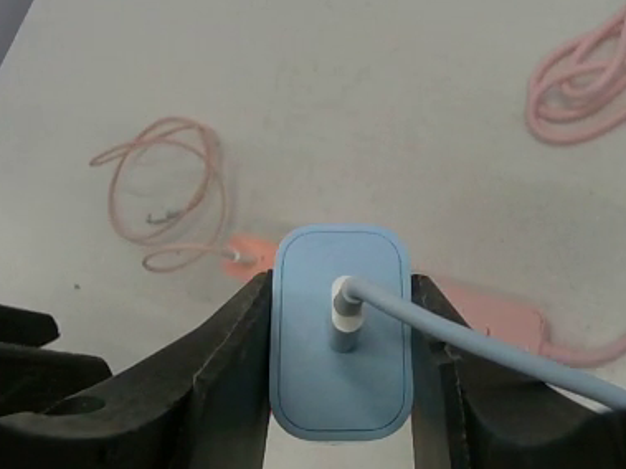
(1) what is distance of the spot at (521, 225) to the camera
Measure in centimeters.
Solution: 40.1 centimeters
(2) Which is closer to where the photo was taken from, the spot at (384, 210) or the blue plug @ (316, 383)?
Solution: The blue plug @ (316, 383)
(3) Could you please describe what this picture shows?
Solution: The picture shows a black gripper around a light blue rounded block with a cord attached, above a pale surface on which pinkish cords and a pinkish block lie.
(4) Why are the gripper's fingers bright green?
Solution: The gripper's fingers are not bright green; they are black.
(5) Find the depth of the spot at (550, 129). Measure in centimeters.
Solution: 40.8 centimeters
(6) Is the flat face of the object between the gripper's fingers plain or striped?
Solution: Plain
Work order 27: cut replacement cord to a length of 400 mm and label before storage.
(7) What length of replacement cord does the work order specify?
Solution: 400 mm
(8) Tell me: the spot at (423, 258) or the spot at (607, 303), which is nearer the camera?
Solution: The spot at (607, 303)
